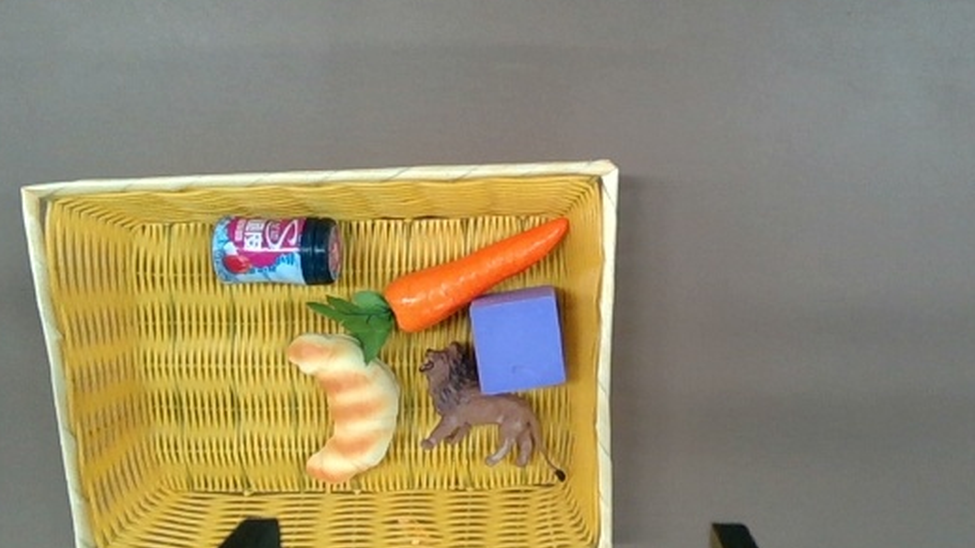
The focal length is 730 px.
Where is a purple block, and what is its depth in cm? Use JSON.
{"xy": [515, 323], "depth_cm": 49.6}
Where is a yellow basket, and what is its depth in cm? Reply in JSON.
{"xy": [190, 423], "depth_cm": 56.6}
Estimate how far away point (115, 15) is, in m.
0.514
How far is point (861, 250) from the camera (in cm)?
55.6
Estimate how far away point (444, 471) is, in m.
0.573
